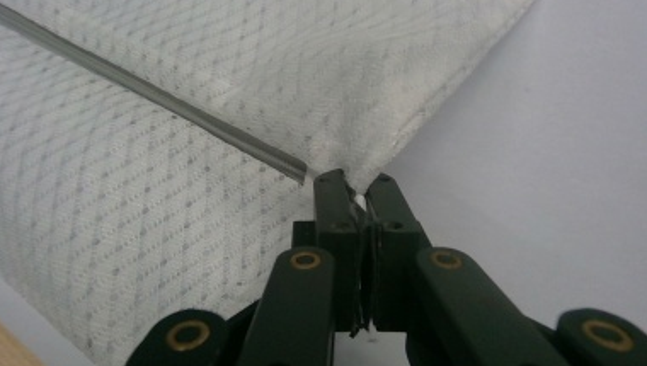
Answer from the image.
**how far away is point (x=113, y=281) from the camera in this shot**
Somewhere near 0.105 m.

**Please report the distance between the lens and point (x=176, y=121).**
I'd say 0.143 m.

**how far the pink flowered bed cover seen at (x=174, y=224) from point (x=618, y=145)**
There isn't a pink flowered bed cover in this view.

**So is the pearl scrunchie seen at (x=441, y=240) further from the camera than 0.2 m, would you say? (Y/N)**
There isn't a pearl scrunchie in this view.

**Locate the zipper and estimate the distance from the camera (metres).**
(x=131, y=82), 0.157 m

